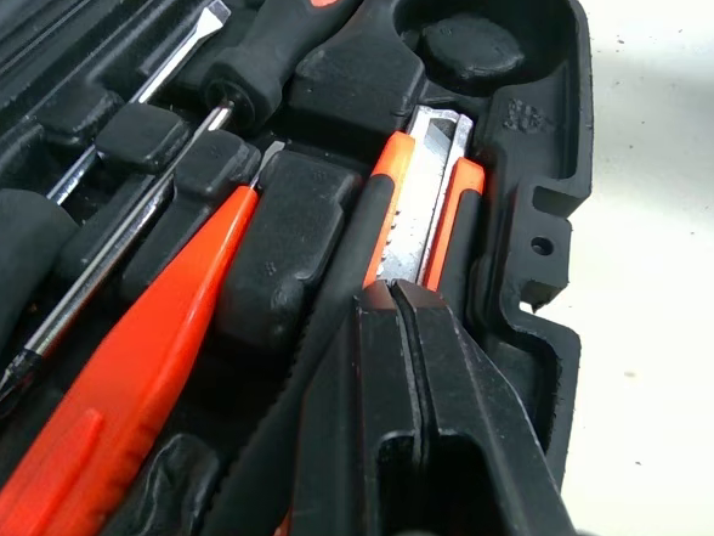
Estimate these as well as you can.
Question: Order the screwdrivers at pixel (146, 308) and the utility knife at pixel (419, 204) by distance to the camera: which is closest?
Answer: screwdrivers

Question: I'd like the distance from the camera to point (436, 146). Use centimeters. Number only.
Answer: 12.2

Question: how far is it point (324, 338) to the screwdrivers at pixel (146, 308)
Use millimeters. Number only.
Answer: 33

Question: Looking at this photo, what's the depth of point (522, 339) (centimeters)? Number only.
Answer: 8.7

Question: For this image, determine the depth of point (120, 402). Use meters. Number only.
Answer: 0.077

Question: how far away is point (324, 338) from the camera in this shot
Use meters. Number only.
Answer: 0.088

